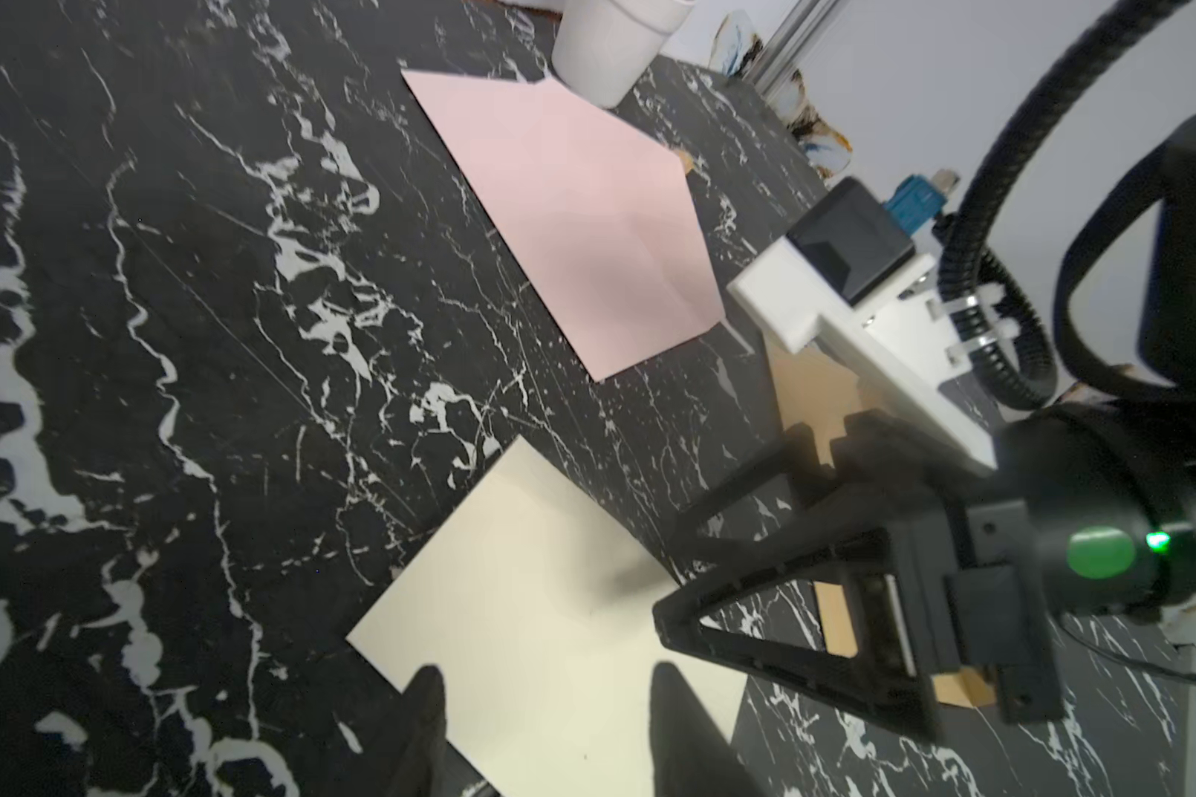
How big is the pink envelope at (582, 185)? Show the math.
Actual size ≈ 21.2 cm
Opposite edges: (519, 82), (679, 343)
Size in the image = sqrt((679 - 519)^2 + (343 - 82)^2) = 306 px
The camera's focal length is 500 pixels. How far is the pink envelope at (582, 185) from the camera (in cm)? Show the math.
Distance from the camera = focal length * actual size / size in the image = 500 * 21.2 / 306 = 34.6 cm
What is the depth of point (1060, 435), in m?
0.148
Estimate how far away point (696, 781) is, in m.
0.069
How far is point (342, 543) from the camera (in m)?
0.172
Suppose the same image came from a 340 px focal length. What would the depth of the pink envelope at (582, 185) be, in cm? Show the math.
Distance from the camera = focal length * actual size / size in the image = 340 * 21.2 / 306 = 23.6 cm
